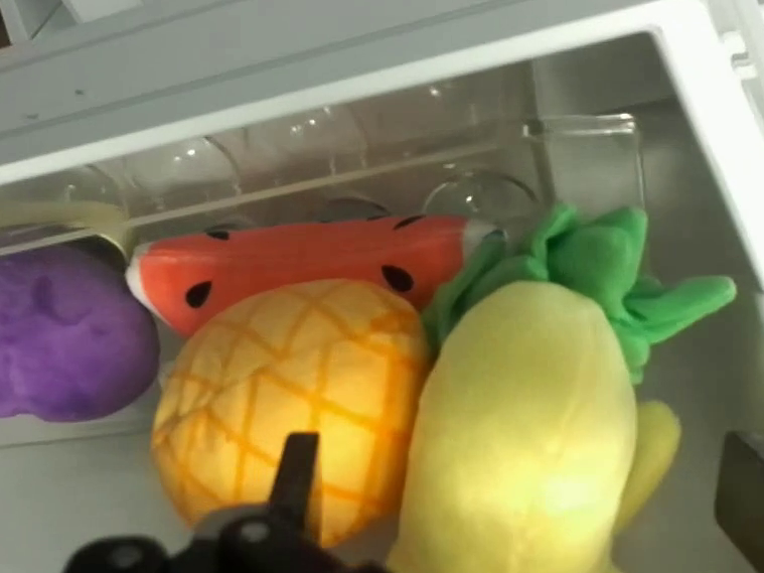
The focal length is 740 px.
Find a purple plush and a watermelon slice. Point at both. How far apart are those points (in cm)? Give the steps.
Purple plush: pixel (34, 331), depth ~ 25.4 cm
Watermelon slice: pixel (291, 264), depth ~ 25.4 cm
Difference in the image plane ~ 9.1 cm
Depth difference = 25.4 - 25.4 = 0.0 cm
Total distance = sqrt(difference in the image plane**2 + depth difference**2) = sqrt(9.1**2 + 0.0**2) = 9.1 cm
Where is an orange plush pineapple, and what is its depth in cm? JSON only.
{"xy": [331, 393], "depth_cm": 19.2}
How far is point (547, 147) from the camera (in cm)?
18.0
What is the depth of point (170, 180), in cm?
27.2
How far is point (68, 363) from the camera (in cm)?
26.1
